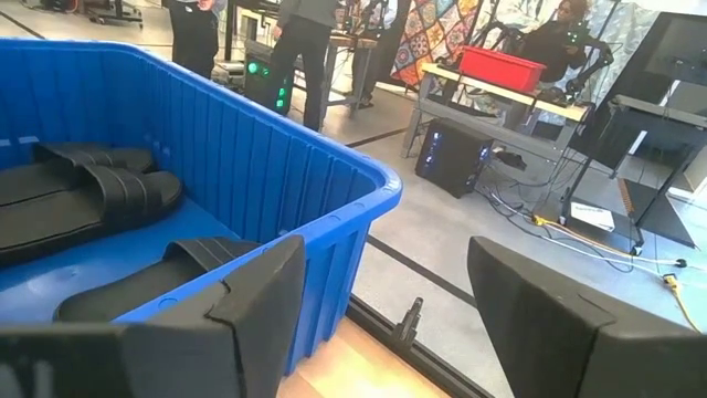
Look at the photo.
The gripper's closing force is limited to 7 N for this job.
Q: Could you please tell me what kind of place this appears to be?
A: It looks like an indoor workshop or lab with a grey floor and several workstations.
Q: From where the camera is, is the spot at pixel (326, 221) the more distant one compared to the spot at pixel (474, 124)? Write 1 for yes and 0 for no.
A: 0
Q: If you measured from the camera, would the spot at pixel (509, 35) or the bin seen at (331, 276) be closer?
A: the bin seen at (331, 276)
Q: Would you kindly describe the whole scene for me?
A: In the foreground, dark gripper fingers are next to a large blue plastic bin holding black slide sandals. Behind them is a room with people, workstations, computer towers and cables on a grey floor. A red container sits on one of the tables in the background.
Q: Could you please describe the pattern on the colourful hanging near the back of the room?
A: A repeating, multicoloured geometric pattern
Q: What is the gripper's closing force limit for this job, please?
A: 7 N
